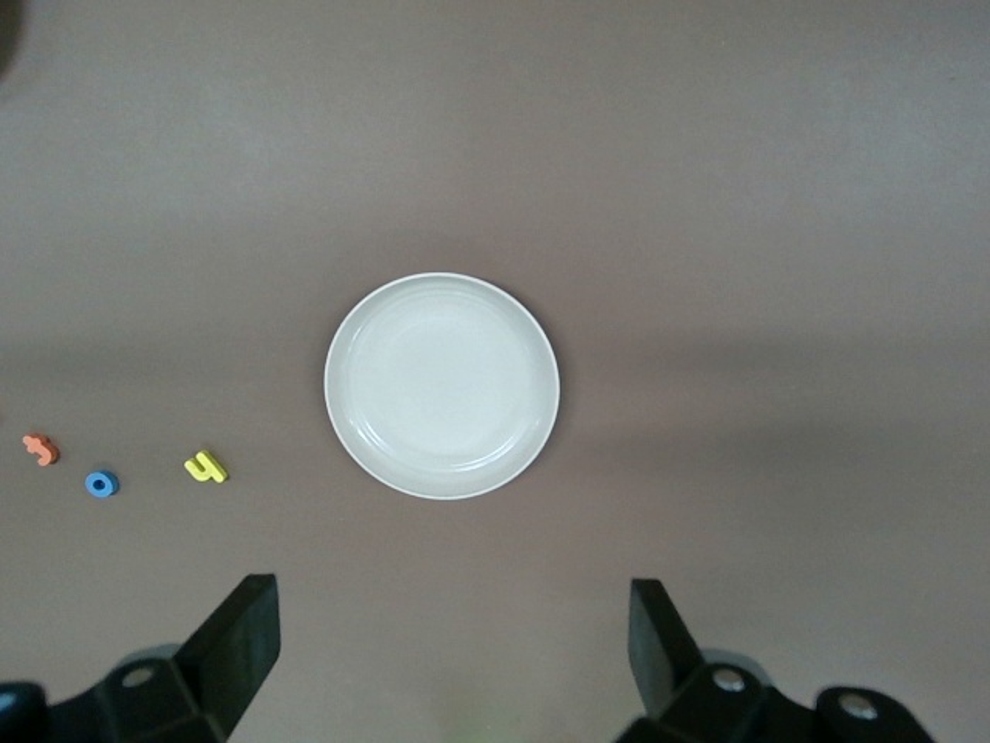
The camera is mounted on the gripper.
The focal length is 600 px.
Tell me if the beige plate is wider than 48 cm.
No

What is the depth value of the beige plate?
Around 52.8 cm

